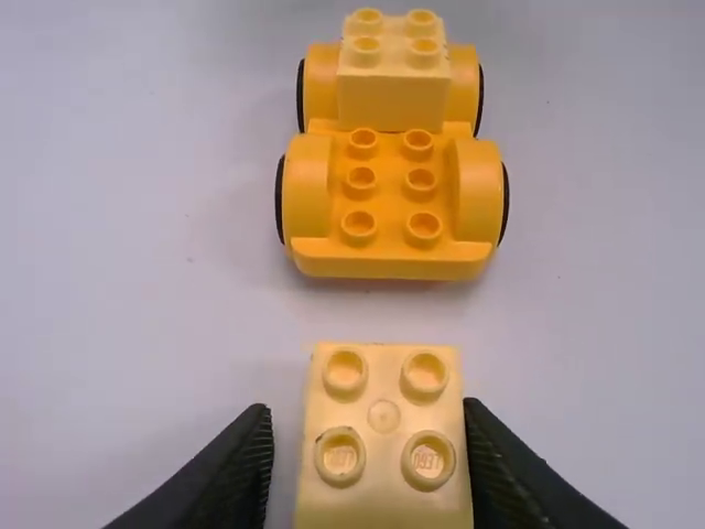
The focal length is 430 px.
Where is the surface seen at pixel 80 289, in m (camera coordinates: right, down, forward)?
(-0.081, 0.006, 0.123)

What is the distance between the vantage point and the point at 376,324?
0.118 m

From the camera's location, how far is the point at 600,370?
0.111 meters

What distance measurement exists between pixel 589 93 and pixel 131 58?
0.199m

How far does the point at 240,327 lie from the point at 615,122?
15.9 cm

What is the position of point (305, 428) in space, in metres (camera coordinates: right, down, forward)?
(-0.011, 0.031, 0.083)

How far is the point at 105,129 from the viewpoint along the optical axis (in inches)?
6.41

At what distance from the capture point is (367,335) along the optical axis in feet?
0.380

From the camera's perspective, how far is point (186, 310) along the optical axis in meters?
0.120

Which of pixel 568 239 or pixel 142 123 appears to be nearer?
pixel 568 239

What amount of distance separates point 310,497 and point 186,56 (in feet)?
0.623

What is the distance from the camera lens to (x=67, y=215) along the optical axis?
0.456 ft

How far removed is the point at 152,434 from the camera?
10.1 centimetres

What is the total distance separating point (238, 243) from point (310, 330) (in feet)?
0.125

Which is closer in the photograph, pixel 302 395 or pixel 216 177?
pixel 302 395

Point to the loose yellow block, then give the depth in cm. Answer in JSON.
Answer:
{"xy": [382, 490], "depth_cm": 7.7}

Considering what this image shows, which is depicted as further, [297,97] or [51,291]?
[297,97]

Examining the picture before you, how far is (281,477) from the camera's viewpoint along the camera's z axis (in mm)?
96
